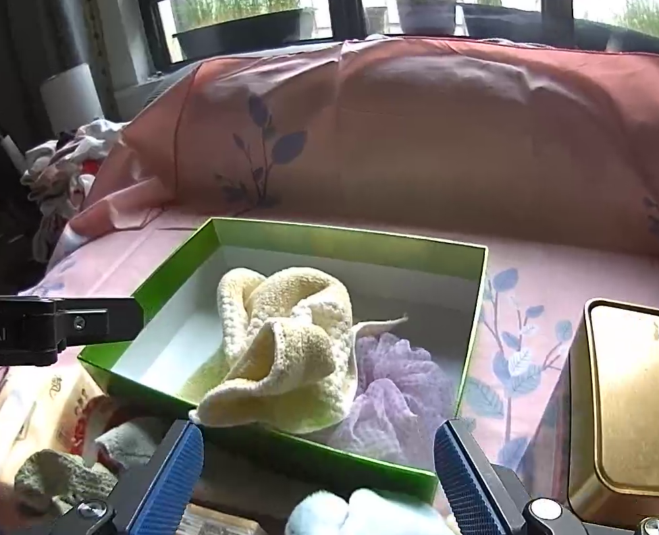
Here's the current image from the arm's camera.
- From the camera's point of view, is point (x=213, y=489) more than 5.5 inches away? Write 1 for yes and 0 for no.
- 1
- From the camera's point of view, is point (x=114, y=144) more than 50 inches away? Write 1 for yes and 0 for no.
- 0
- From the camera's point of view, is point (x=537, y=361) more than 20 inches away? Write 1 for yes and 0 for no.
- 0
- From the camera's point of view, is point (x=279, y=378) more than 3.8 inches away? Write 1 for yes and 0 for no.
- 1
